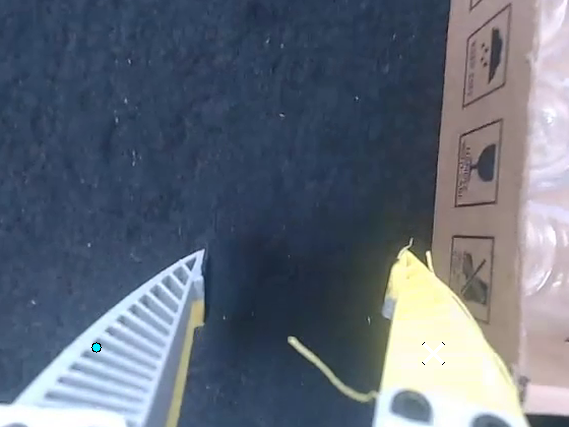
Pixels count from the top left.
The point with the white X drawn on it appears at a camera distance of 9 centimetres.
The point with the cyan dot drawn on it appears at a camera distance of 9 centimetres.
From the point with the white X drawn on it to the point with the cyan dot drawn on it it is 7 centimetres.
